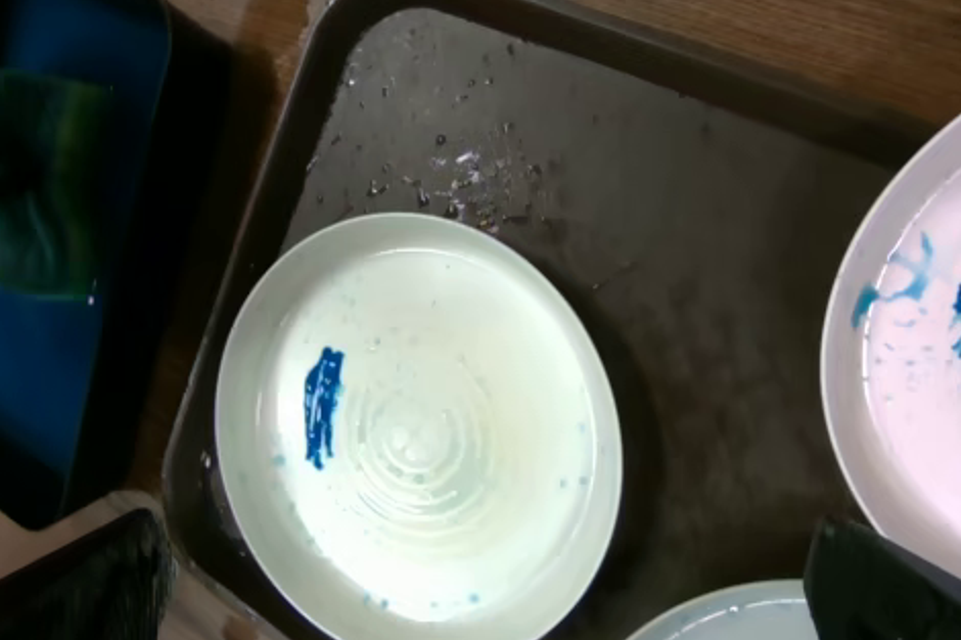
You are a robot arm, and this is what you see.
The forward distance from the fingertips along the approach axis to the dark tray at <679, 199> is 17cm.
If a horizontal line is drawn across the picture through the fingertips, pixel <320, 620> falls below it.
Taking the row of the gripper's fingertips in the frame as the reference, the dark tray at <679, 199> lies above it.
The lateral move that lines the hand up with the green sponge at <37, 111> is 23cm left.
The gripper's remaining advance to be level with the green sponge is 27cm.
